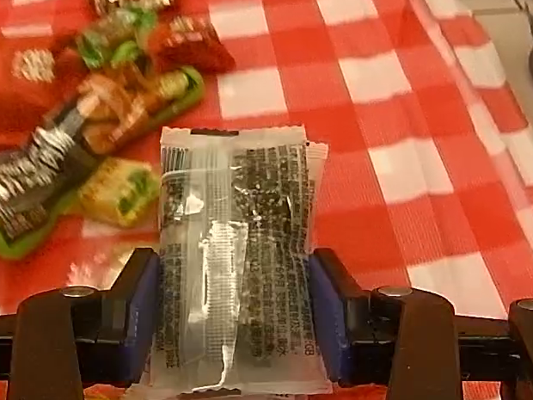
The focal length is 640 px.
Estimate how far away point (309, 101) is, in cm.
27.1
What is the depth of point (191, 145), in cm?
16.1
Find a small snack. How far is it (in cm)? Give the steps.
Location: (122, 187)
Endpoints: (96, 220), (142, 162)
Size in the image = √((142 − 96)² + (220 − 162)²) = 74 px
Real size ≈ 2.7 cm
Distance = focal length × real size ÷ size in the image = 640 × 2.7 ÷ 74 = 23.4 cm
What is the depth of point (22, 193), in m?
0.22
